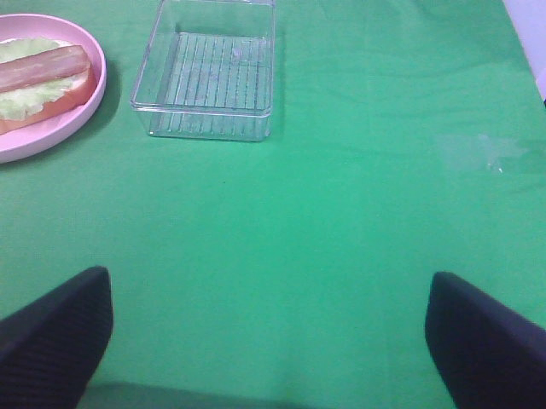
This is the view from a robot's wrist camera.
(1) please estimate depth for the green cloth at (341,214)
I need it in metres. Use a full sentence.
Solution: The estimated depth of the green cloth at (341,214) from the camera is 0.393 m.
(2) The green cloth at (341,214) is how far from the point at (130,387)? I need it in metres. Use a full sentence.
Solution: The point at (130,387) and the green cloth at (341,214) are 0.220 m apart.
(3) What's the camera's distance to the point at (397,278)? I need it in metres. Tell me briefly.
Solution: The point at (397,278) sits 0.360 m from the camera.
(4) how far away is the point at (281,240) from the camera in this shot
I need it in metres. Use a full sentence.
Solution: The point at (281,240) has a depth from the camera of 0.374 m.
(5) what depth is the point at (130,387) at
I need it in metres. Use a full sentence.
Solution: The point at (130,387) appears at a camera distance of 0.304 m.
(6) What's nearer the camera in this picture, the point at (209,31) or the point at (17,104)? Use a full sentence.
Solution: Of the two, the point at (209,31) and the point at (17,104), the one nearest the camera is the point at (17,104).
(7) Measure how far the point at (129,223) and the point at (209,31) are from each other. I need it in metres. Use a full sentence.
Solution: The point at (129,223) and the point at (209,31) are 0.283 m apart.
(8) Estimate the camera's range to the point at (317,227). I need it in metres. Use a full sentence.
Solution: The camera is separated from the point at (317,227) by 0.383 m.
